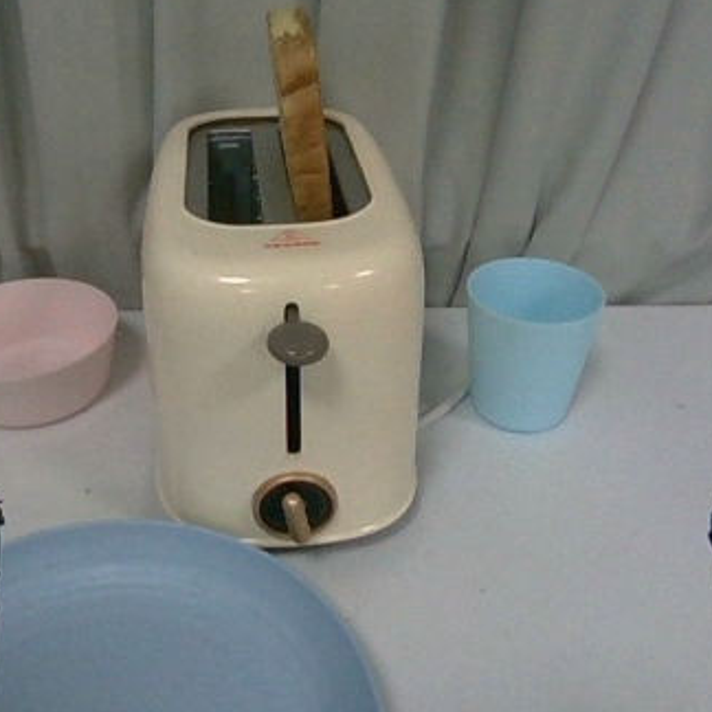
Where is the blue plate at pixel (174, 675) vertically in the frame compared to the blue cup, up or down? down
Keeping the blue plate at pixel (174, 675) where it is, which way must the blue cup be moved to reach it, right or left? left
